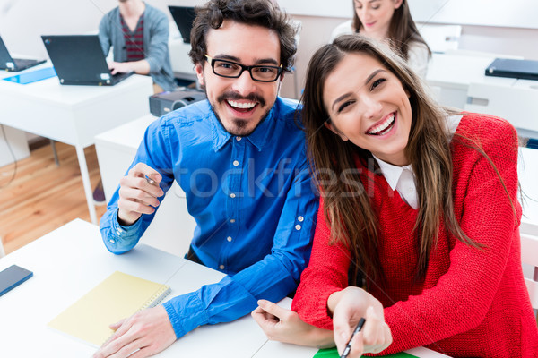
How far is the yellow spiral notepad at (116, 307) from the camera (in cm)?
96.8
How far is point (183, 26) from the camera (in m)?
2.881
